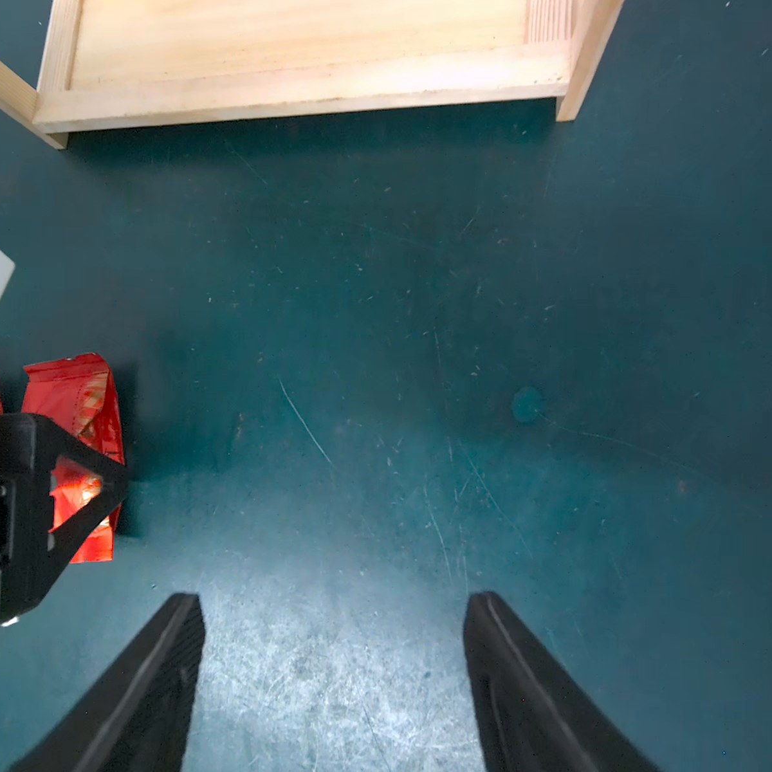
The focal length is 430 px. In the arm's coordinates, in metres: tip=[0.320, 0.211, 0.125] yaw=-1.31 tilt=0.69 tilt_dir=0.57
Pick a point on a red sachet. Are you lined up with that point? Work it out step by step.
Red sachet: pixel (71, 390)
Where the gripper would land, going straight down: (384, 539)
Error right in the picture ≈ -0.163 m
Error up in the picture ≈ 0.068 m
Picture right, in the arm's axes = (cos(yaw), sin(yaw)) = (cos(-1.31), sin(-1.31)) = (0.258, -0.966)
Picture up, in the arm's axes = (-sin(yaw), cos(yaw)) = (0.966, 0.258)
Move = error right × picture right + error up × picture up = -0.163 × (0.258, -0.966) + 0.068 × (0.966, 0.258) = (0.024, 0.175) m
Target = tip + move = (0.320, 0.211) + (0.024, 0.175) = (0.344, 0.386) m
Length of the move = √(0.024² + 0.175²) = 0.177 m
Lined up (within 0.02 m)? 0.177 ≥ 0.02, so no
